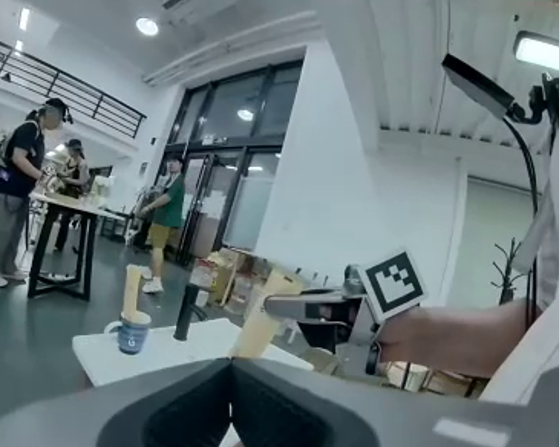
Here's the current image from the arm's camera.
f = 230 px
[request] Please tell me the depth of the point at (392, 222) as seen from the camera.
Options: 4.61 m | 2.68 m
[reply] 2.68 m
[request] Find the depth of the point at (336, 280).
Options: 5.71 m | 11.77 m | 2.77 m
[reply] 2.77 m
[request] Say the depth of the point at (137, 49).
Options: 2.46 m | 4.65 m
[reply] 4.65 m
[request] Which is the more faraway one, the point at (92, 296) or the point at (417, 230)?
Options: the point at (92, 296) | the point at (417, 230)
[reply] the point at (417, 230)
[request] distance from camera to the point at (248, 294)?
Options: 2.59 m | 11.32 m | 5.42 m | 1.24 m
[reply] 2.59 m
